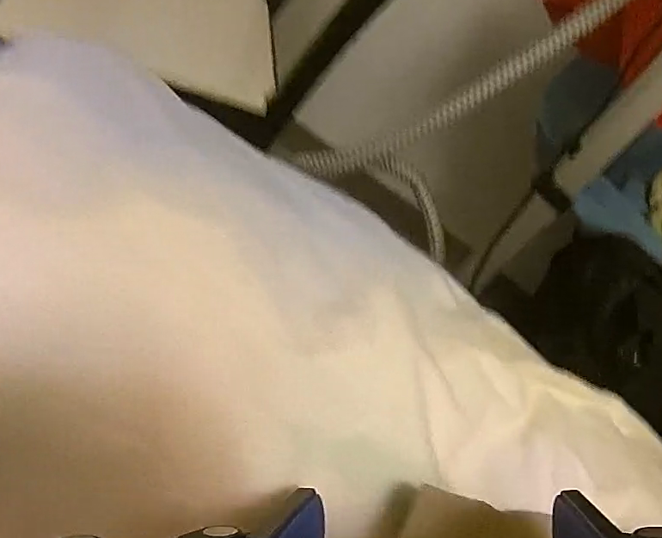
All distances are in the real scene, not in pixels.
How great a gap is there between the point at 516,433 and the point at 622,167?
3.127 feet

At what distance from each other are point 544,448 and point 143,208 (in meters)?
0.174

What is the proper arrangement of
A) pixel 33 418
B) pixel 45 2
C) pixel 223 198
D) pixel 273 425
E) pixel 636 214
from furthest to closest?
pixel 636 214 > pixel 45 2 > pixel 223 198 > pixel 273 425 > pixel 33 418

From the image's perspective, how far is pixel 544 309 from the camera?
0.979 metres

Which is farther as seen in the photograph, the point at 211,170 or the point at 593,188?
the point at 593,188

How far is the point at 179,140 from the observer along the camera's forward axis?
254 millimetres

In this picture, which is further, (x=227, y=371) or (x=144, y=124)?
(x=144, y=124)

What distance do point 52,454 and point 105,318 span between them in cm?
4.2

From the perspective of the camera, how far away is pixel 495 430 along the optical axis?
9.00 inches

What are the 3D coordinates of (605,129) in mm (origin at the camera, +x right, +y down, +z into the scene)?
(297, -161, 650)

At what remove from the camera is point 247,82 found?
83.1 cm

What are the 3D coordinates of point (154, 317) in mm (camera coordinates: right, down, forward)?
(-51, 13, 180)

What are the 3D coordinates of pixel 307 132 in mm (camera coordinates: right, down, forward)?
(-58, -308, 1423)

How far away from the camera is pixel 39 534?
0.430 feet

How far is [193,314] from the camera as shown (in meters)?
0.187

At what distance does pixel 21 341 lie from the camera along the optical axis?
0.157 meters

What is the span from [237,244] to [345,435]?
7.3cm

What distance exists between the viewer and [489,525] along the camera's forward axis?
158mm

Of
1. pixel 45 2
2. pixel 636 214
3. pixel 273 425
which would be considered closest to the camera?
pixel 273 425

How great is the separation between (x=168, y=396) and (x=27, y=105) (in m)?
0.134

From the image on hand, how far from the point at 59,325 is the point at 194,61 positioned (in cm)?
70.3

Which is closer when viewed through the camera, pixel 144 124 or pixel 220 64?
pixel 144 124

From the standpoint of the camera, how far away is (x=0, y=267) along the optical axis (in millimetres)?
168
